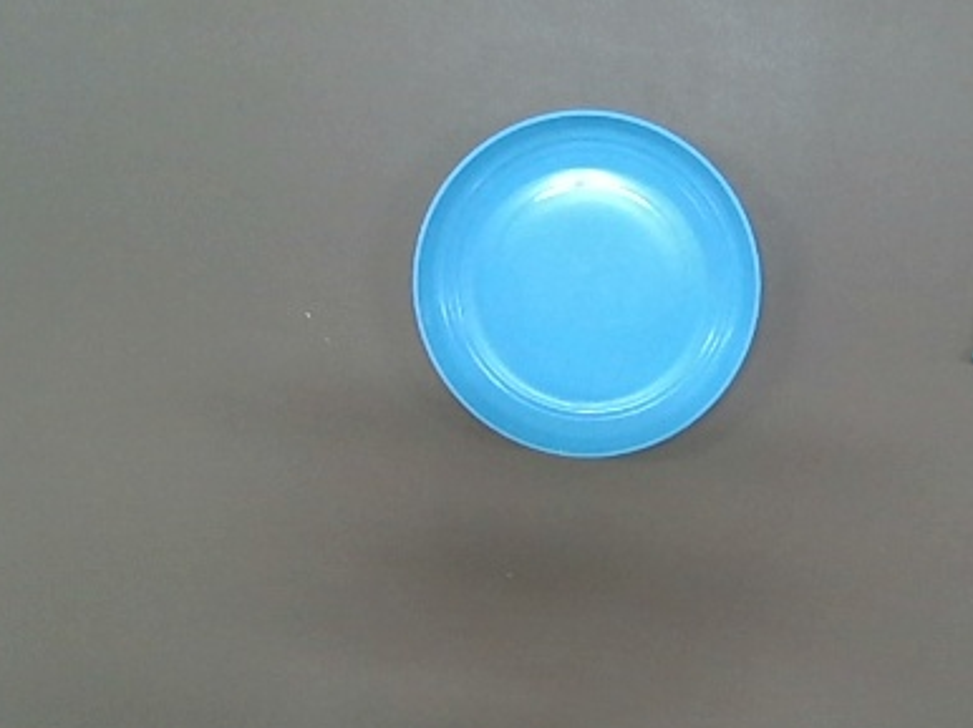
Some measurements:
<question>To pick up the blue plate, how wide is it across?</question>
<answer>Edge to edge, the blue plate spans 0.197 m.</answer>
<question>What's the depth to the blue plate?</question>
<answer>The distance between the lens and the blue plate is 0.568 m.</answer>
